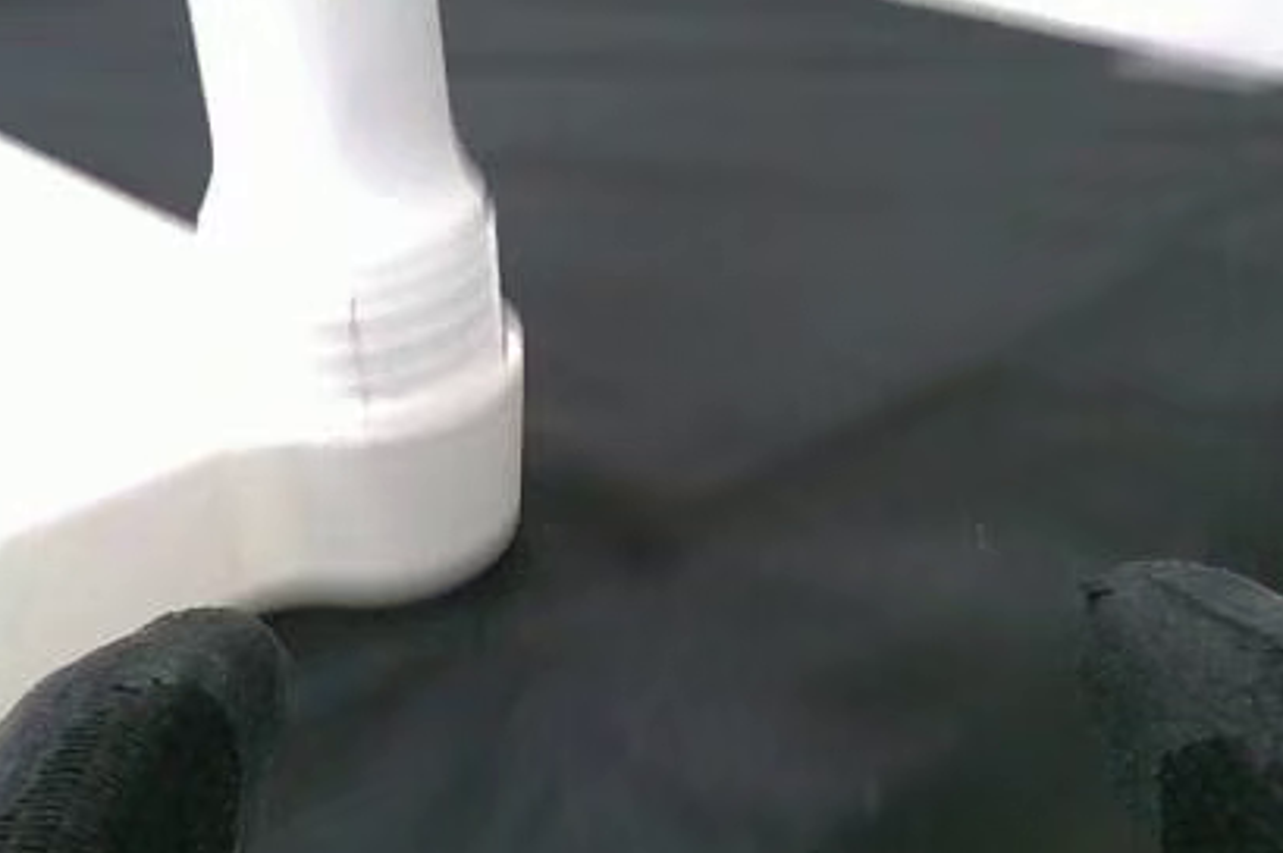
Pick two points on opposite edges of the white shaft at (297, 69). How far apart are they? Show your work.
True size ≈ 3.5 cm
Edges: (206, 80), (440, 53)
Size in the image = sqrt((440 - 206)^2 + (80 - 53)^2) = 236 px
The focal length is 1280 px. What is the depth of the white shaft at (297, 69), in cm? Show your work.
Distance from the camera = focal length * true size / size in the image = 1280 * 3.5 / 236 = 19.0 cm
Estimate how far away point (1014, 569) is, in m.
0.245
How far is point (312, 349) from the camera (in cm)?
20.3
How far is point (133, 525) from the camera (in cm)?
20.0
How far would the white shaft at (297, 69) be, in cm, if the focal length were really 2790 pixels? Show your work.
Distance from the camera = focal length * true size / size in the image = 2790 * 3.5 / 236 = 41.4 cm
